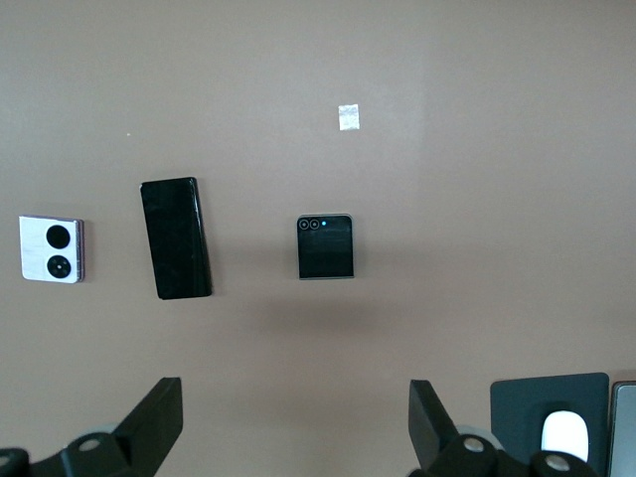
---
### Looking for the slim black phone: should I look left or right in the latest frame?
left

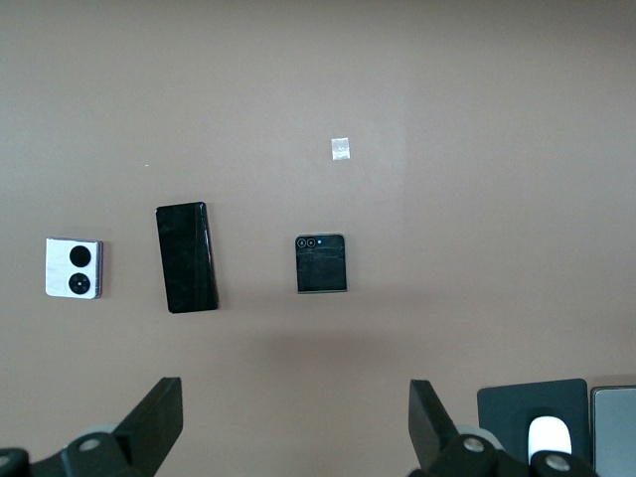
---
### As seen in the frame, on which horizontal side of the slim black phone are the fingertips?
right

